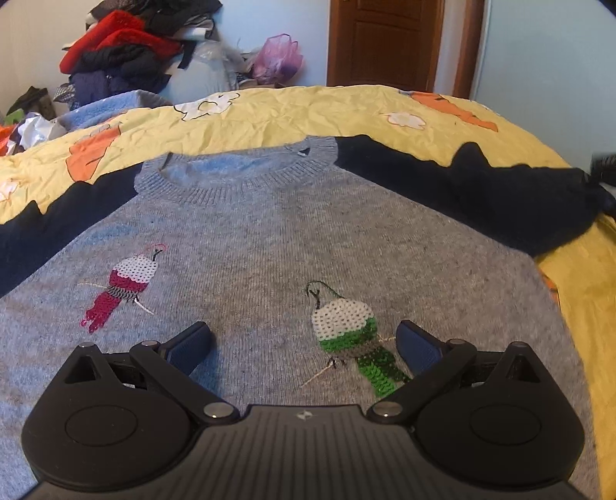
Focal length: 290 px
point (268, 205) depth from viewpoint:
21.3 centimeters
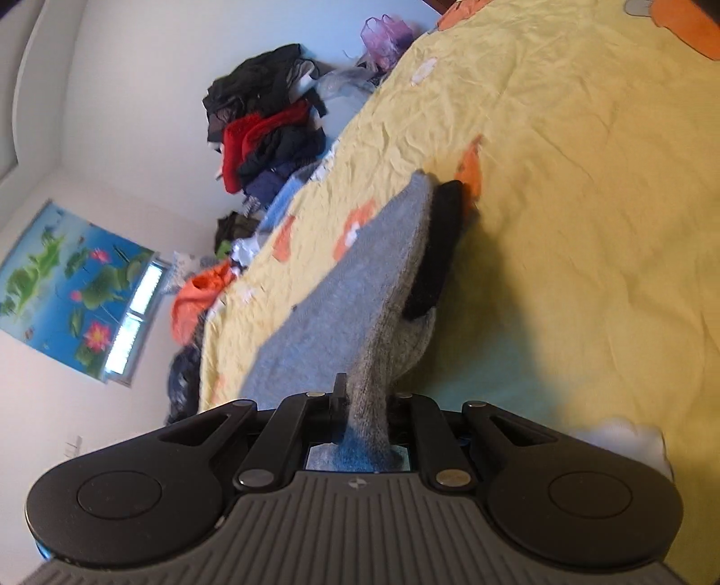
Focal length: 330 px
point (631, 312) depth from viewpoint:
10.9 centimeters
